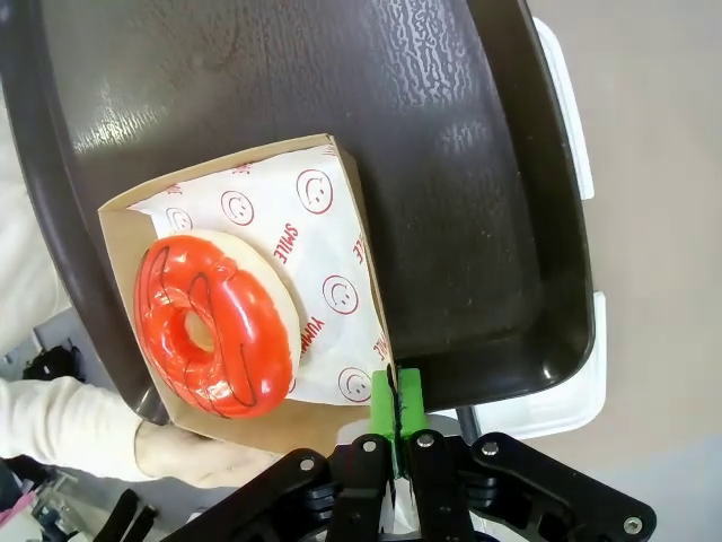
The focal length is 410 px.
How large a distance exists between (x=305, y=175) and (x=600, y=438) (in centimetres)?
53.2

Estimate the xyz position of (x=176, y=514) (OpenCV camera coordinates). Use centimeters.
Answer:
(-145.4, 187.1, 262.3)

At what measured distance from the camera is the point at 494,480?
0.293ft

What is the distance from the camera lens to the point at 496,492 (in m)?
0.090

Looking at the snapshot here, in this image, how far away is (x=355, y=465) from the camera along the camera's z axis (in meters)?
0.095

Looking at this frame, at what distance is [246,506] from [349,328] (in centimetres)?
10.3

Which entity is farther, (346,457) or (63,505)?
(63,505)

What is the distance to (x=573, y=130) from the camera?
0.308 m

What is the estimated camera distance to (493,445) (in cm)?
9.6

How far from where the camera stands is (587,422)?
423mm

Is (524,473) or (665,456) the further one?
(665,456)

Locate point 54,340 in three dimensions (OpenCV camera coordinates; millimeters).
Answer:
(-2021, 417, 2147)

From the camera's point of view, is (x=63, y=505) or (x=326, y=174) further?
(x=63, y=505)

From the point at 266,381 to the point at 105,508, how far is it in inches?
177.57

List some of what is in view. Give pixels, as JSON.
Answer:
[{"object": "carton", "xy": [272, 427]}, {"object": "red donut", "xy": [216, 322]}]

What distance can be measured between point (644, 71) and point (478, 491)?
39.6 centimetres

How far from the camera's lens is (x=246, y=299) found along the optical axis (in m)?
0.151

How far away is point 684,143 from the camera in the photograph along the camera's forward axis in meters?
0.300
